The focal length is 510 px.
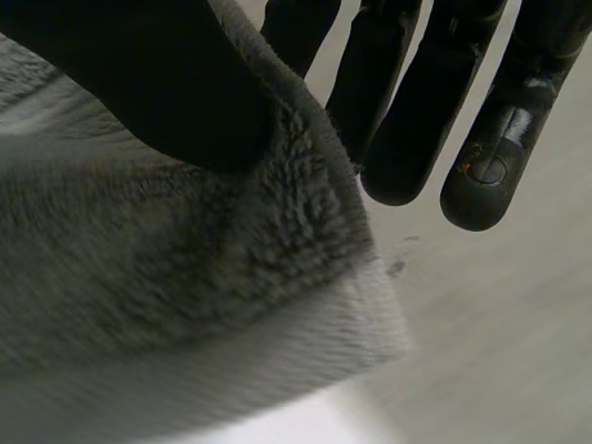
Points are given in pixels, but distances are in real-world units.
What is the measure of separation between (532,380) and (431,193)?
0.228 meters

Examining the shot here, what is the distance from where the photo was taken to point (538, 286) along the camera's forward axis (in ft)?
1.701

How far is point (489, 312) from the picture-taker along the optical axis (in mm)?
541

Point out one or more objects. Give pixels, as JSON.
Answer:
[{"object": "towel", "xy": [107, 287]}]

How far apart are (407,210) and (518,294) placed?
0.482 ft

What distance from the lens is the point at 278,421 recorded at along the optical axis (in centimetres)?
45.8

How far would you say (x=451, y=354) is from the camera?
1.845ft

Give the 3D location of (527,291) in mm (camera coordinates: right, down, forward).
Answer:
(244, 73, 524)

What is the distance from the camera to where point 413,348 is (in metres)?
0.577

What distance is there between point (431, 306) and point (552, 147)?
21.2 cm

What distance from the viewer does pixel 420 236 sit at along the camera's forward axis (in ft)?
1.831

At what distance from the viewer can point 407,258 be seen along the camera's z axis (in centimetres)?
56.6

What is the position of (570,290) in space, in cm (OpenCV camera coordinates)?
(28.3, 7.0, 50.7)

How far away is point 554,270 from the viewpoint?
0.511 meters

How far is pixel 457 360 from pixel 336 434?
16.4 centimetres
